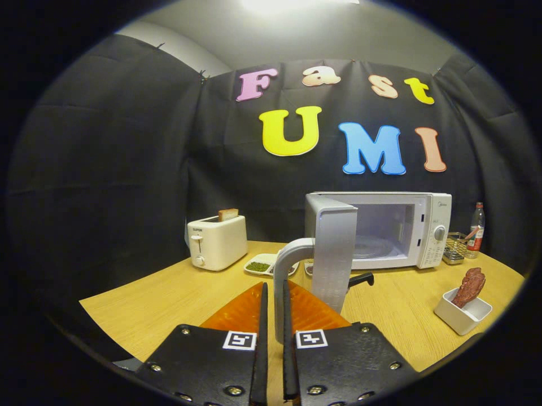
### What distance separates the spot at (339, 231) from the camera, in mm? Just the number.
125

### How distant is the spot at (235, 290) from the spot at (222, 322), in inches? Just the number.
14

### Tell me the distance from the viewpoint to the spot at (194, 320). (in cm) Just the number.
27

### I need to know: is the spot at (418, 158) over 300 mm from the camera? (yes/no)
yes

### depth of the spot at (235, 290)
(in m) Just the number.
0.40

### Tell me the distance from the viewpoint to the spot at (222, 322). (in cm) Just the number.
8

